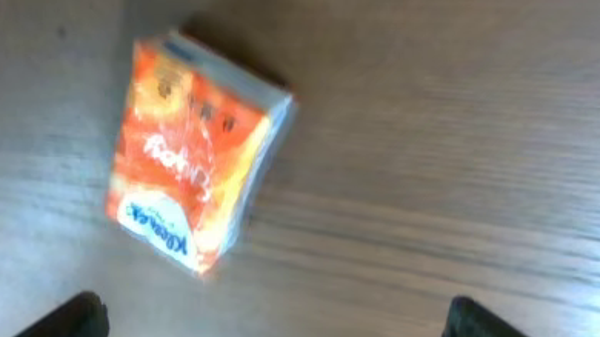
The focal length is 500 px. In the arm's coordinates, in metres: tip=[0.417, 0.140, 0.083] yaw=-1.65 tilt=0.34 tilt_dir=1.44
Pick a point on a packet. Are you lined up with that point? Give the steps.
Packet: pixel (206, 114)
Spot straight below the gripper: (361, 143)
Gap right in the picture ≈ -0.044 m
Gap up in the picture ≈ 0.015 m
Picture right, in the arm's axes = (cos(yaw), sin(yaw)) = (cos(-1.65), sin(-1.65)) = (-0.079, -0.997)
Picture up, in the arm's axes = (-sin(yaw), cos(yaw)) = (0.997, -0.079)
Move = gap right × picture right + gap up × picture up = -0.044 × (-0.079, -0.997) + 0.015 × (0.997, -0.079) = (0.018, 0.043) m
New position = tip + move = (0.417, 0.140) + (0.018, 0.043) = (0.435, 0.183) m
Distance to move = √(0.018² + 0.043²) = 0.047 m
Lined up (within 0.02 m)? 0.047 ≥ 0.02, so no
